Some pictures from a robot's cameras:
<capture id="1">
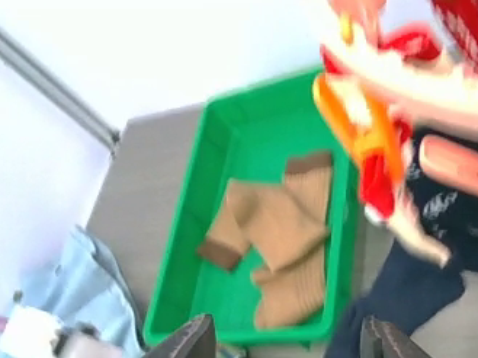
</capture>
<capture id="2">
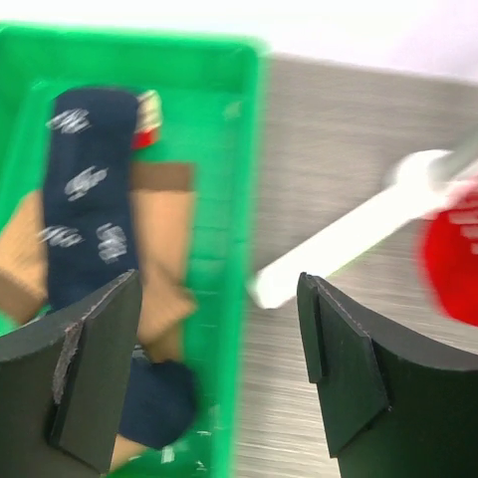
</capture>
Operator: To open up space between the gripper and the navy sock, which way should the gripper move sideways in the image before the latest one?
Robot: left
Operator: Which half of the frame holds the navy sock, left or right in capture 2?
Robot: left
